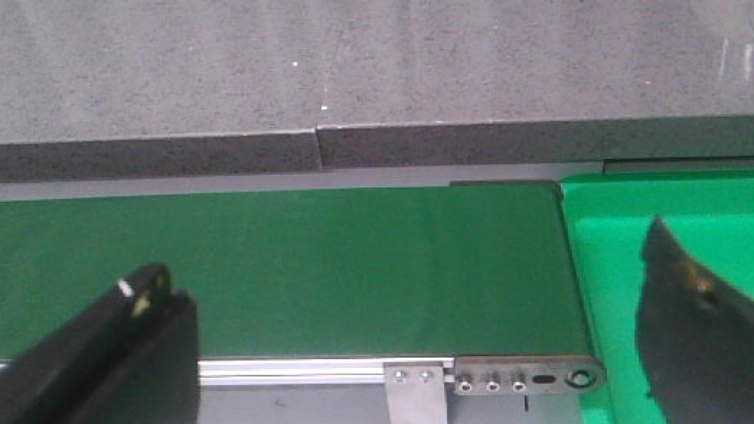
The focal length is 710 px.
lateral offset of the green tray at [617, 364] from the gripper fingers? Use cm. Something like 13.9 cm right.
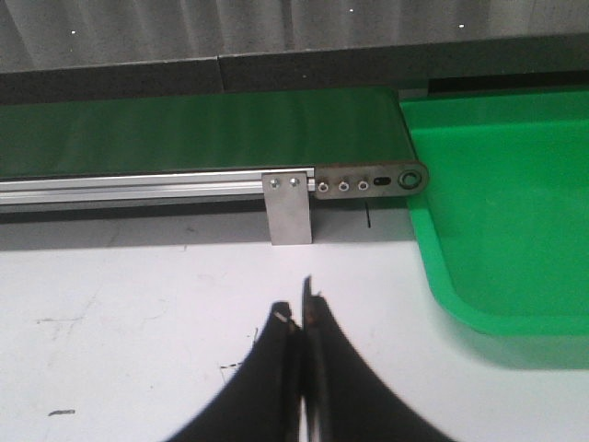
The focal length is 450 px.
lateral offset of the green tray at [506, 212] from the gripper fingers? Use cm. Something like 17.3 cm right.
